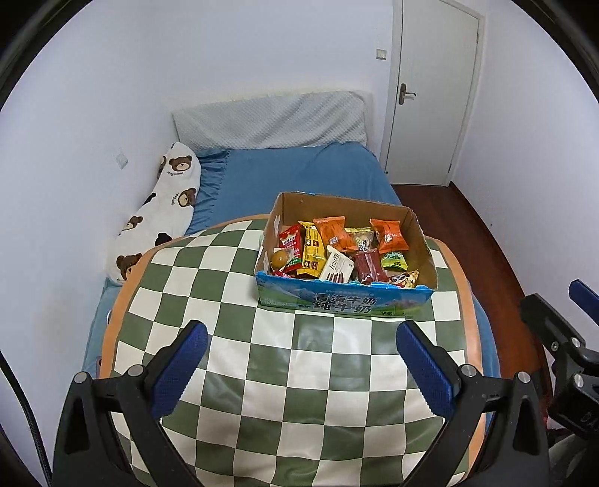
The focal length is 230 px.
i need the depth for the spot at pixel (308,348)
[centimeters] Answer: 41.5 cm or so.
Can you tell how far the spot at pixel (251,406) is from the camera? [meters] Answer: It's about 0.352 m away.
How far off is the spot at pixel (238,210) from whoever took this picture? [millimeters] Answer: Approximately 1195 mm.
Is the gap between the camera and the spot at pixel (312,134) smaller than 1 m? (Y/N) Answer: N
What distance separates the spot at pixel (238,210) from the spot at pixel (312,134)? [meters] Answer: Straight line: 0.884 m.
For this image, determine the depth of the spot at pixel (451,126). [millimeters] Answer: I'd say 1541 mm.
